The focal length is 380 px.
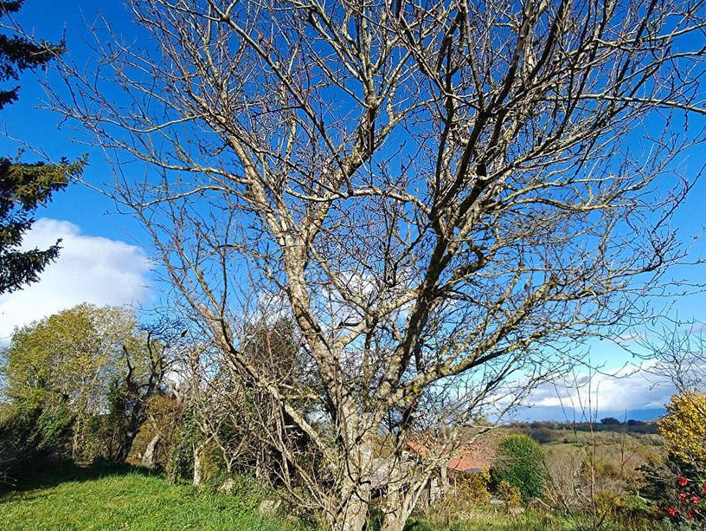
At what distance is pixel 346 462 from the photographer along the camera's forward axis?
3.33m

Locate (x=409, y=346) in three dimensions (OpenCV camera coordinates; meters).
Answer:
(0.55, 0.77, 3.53)

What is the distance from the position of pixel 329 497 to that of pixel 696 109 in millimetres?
3844

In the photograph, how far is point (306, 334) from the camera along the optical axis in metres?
3.63

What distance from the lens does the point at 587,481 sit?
792 centimetres

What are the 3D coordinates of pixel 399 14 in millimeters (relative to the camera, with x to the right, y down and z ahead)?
(244, -1277, 1959)

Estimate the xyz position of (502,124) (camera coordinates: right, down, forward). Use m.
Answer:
(0.83, -0.78, 2.07)

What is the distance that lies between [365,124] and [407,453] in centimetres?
354

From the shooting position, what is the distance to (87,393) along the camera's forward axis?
20.9 meters

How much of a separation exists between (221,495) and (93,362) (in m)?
18.5

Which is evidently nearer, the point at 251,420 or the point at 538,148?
the point at 538,148

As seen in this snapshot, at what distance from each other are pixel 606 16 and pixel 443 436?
13.1 ft

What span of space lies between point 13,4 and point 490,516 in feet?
57.7

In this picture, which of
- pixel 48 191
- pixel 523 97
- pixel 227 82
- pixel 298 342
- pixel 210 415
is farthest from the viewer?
pixel 48 191

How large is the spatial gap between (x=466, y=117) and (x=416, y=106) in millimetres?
562

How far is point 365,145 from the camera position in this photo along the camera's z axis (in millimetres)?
3654

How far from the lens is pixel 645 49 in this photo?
6.40ft

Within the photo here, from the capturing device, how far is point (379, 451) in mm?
3910

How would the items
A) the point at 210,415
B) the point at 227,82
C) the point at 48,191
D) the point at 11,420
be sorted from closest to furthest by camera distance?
the point at 227,82 < the point at 210,415 < the point at 48,191 < the point at 11,420

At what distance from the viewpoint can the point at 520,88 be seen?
190 cm

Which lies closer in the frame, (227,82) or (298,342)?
(227,82)

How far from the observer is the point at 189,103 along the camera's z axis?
3263 mm

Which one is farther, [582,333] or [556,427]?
[556,427]
